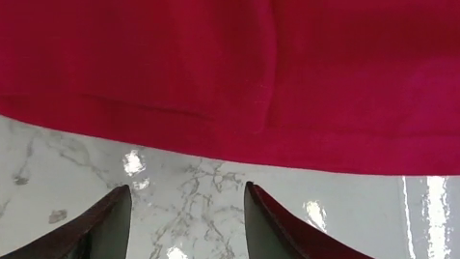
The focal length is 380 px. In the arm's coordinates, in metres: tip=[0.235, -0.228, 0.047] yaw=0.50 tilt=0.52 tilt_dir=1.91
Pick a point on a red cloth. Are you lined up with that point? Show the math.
Red cloth: pixel (322, 41)
Where the gripper would land: (179, 163)
Gap right in the image ≈ 0.058 m
Gap up in the image ≈ 0.057 m
Image right, in the arm's axes = (cos(yaw), sin(yaw)) = (cos(0.50), sin(0.50)) = (0.878, 0.479)
Image up, in the arm's axes = (-sin(yaw), cos(yaw)) = (-0.479, 0.878)
Move = gap right × image right + gap up × image up = 0.058 × (0.878, 0.479) + 0.057 × (-0.479, 0.878) = (0.024, 0.078) m
Goal = tip + move = (0.235, -0.228) + (0.024, 0.078) = (0.259, -0.150) m
Length of the move = √(0.024² + 0.078²) = 0.082 m
Lined up (within 0.02 m)? 0.082 ≥ 0.02, so no
